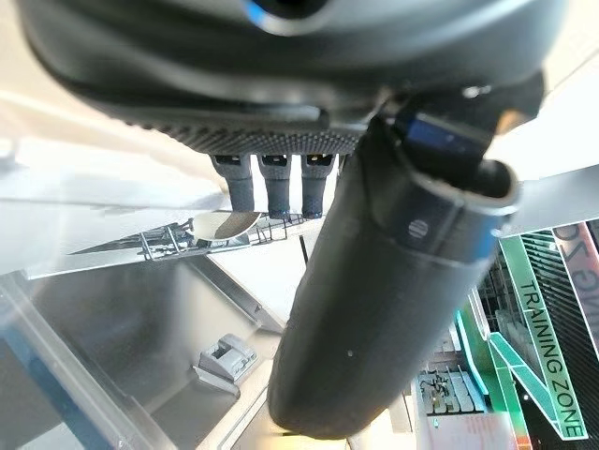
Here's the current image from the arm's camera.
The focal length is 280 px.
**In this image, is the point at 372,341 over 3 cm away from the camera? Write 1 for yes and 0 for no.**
1

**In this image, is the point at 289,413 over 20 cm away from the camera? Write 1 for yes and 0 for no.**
0

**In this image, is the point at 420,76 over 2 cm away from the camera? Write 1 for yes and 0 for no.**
1

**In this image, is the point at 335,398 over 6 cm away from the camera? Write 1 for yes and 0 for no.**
1

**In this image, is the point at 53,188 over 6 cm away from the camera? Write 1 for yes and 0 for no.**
1

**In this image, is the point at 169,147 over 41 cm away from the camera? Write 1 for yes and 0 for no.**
0

